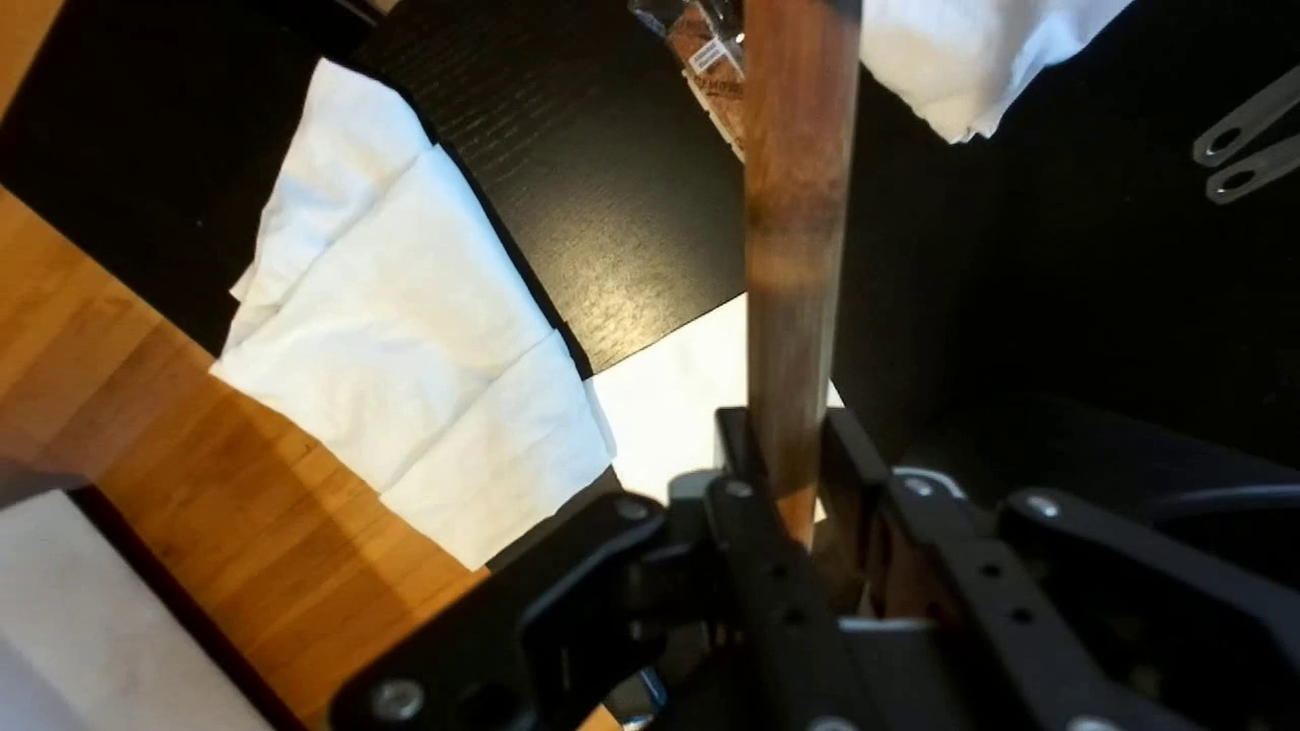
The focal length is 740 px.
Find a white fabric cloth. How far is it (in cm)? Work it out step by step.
Location: (394, 343)
Edges: (267, 205), (607, 465)
Span in the image = sqrt((607 - 267)^2 + (465 - 205)^2) = 428 px
True span: about 29.0 cm
Distance from the camera = focal length * true span / span in the image = 740 * 29.0 / 428 = 50.1 cm
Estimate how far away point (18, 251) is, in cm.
150.0
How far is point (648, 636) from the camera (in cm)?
12.2
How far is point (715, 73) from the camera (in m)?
0.44
